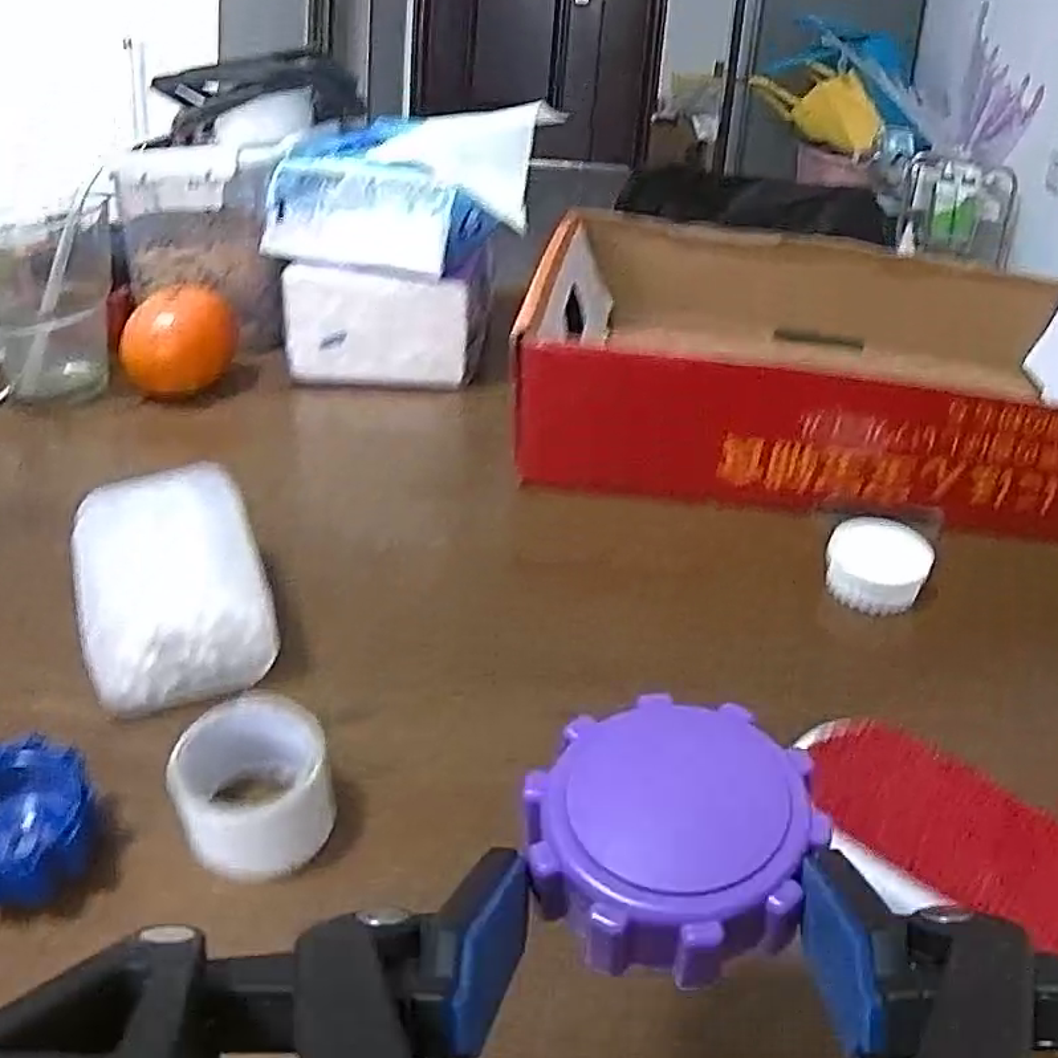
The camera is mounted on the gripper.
Which way does the white cap near column 879, row 562 need to move relative to the camera to reach the blue lid near column 11, row 821, farther or closer? closer
To be at the purple toothed lid near column 674, row 854, must the open red cardboard box near column 859, row 410 go farther from the camera or closer to it? closer
In image coordinates, is the purple toothed lid near column 674, row 854 located right or left of the open red cardboard box near column 859, row 410? left
If the purple toothed lid near column 674, row 854 were picked up and set down at the white cap near column 879, row 562, which way would it have moved across the image: left or right? right
